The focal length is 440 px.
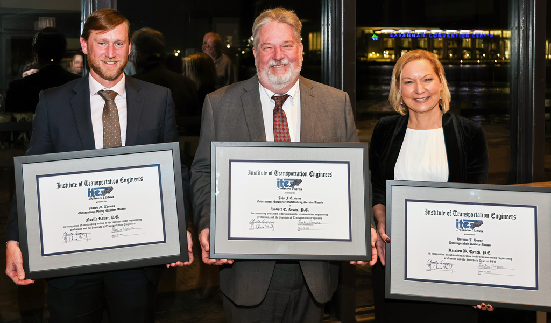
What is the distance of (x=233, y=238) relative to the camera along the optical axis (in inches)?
70.3

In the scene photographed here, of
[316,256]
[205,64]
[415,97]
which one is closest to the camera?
[316,256]

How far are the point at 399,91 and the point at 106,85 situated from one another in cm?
141

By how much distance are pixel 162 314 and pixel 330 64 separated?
212cm

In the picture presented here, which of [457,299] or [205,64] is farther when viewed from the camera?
[205,64]

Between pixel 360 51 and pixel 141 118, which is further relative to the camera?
pixel 360 51

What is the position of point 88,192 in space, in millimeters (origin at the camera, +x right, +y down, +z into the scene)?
(-753, 125, 1770)

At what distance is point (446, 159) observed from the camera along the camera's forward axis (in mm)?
2066

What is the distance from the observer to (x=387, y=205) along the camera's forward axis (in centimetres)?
185

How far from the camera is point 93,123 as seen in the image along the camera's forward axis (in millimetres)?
1957

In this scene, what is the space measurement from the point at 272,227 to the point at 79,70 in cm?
167

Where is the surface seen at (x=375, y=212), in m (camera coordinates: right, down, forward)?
(0.49, 0.25, 2.13)

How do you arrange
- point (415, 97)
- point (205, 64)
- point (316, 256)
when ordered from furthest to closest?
point (205, 64) > point (415, 97) > point (316, 256)

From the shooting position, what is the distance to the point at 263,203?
5.90 ft

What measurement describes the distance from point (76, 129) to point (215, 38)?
1265 mm

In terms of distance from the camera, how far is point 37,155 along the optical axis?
1736mm

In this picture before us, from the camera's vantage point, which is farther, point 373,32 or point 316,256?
point 373,32

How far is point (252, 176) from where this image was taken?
1803mm

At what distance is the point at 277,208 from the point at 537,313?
6.91 ft

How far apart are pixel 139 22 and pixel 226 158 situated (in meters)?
1.40

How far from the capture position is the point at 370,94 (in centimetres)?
319

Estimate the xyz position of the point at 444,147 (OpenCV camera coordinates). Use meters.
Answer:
(0.80, -0.07, 2.09)

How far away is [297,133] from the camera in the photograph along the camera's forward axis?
6.64ft
